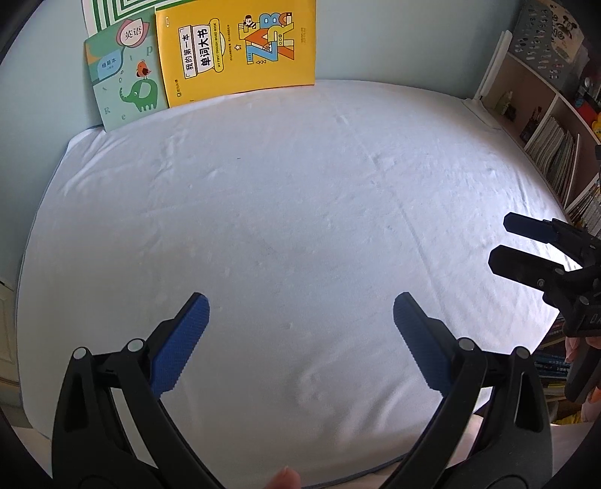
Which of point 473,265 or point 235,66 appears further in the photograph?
point 235,66

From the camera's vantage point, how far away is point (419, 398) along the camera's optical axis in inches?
6.51

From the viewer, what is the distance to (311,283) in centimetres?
22.3

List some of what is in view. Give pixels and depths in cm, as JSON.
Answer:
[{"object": "white-sheeted table", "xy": [300, 225], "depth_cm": 25.4}]

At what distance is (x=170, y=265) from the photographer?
0.717ft

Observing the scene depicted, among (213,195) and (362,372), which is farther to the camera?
(213,195)

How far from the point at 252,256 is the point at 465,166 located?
1.315 feet

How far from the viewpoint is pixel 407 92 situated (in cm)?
48.0

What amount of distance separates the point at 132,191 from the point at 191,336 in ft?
0.929

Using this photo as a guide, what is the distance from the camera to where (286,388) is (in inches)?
6.73

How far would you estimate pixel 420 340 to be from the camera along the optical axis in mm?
82

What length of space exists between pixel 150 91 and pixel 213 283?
0.425 metres

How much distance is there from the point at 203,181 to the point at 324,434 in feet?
1.034

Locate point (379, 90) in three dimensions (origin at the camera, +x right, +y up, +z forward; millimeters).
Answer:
(189, 354, 461)

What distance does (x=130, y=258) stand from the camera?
0.711ft

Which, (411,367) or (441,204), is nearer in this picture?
(411,367)

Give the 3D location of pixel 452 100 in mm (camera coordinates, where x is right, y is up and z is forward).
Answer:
(469, 418, 517)

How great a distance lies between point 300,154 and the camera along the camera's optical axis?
31.3cm
